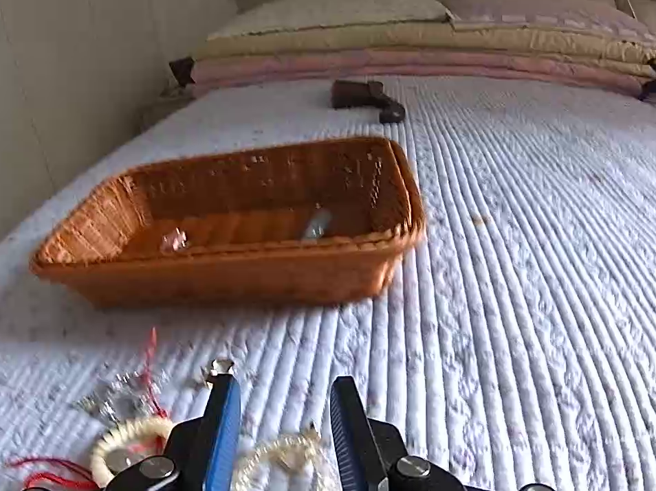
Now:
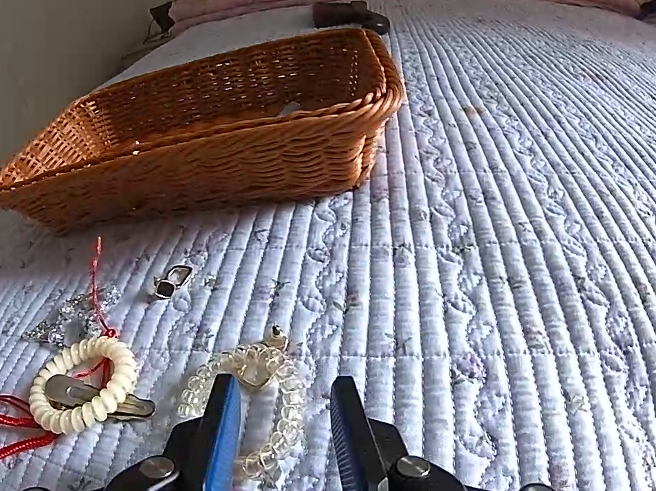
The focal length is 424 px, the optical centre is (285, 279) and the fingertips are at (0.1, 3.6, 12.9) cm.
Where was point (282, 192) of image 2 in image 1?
[313, 297]
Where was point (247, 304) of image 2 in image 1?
[285, 399]
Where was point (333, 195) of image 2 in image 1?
[355, 301]
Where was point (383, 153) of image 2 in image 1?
[400, 264]
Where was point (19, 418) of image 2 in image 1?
[78, 481]
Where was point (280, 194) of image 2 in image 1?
[310, 298]
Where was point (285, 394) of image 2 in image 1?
[319, 477]
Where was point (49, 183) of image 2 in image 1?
[104, 270]
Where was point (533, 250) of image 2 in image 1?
[522, 362]
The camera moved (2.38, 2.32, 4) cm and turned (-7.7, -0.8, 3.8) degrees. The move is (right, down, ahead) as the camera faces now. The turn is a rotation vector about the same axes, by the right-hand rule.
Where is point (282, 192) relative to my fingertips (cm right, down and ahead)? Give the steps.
Same point in image 1: (313, 297)
Lens distortion: small
Corrected for the turn = (313, 297) rotated by (7.7, 0.8, -3.8) degrees = (318, 238)
Disparity in y = 238 − 192 = 46 px
Pixels from centre = 238 − 279 = -41 px
Depth = (focal length × move down − pixels from centre × move ahead) ÷ disparity = (424 × 2.32 − (-41) × 4) ÷ 46 = (983.68 − (-164)) ÷ 46 = 1147.68 ÷ 46 = 24.9 cm
Right of the camera = (x − centre x) × depth ÷ focal length = (282 − 285) × 24.9 ÷ 424 = -0.2 cm
Down from the camera = (y − centre y) × depth ÷ focal length = (192 − 279) × 24.9 ÷ 424 = -5.1 cm
From the fingertips = (right, down, depth) − fingertips = (-0.2, -5.1, 24.9) − (0.1, 3.6, 12.9) = (-0.3, -8.7, 12.0) cm
Between the fingers? no
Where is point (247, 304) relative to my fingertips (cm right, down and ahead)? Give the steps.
Same point in image 1: (285, 399)
Lens distortion: small
Corrected for the turn = (285, 399) rotated by (7.7, 0.8, -3.8) degrees = (297, 339)
Disparity in x = 297 − 247 = 50 px
Pixels from centre = 297 − 285 = 12 px
Depth = (focal length × move right − pixels from centre × move ahead) ÷ disparity = (424 × 2.38 − 12 × 4) ÷ 50 = (1009.12 − 48) ÷ 50 = 961.12 ÷ 50 = 19.2 cm
Right of the camera = (x − centre x) × depth ÷ focal length = (247 − 285) × 19.2 ÷ 424 = -1.7 cm
Down from the camera = (y − centre y) × depth ÷ focal length = (304 − 279) × 19.2 ÷ 424 = 1.1 cm
From the fingertips = (right, down, depth) − fingertips = (-1.7, 1.1, 19.2) − (0.1, 3.6, 12.9) = (-1.8, -2.5, 6.3) cm
Between the fingers? no
